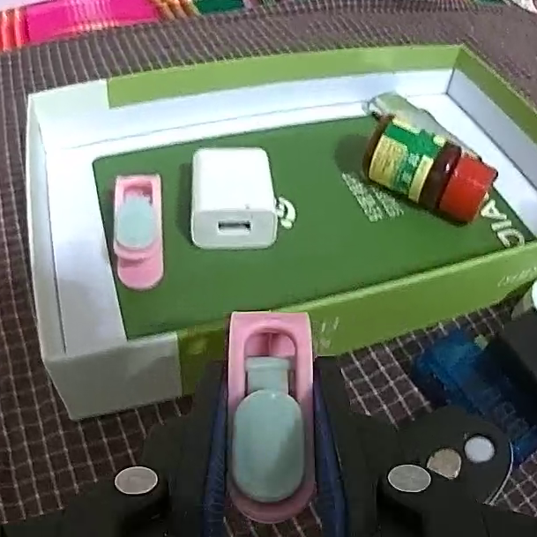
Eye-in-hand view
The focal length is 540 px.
Q1. How wide is the white charger at (233, 194), so I know how far to open the claw?
A1. 3.2 centimetres

Q2. So which is further, the pink clip at (140, 265) or the green box at (91, 130)?
A2. the green box

Q3. Estimate the distance between the camera and the white charger at (233, 194).
A3. 20.6 centimetres

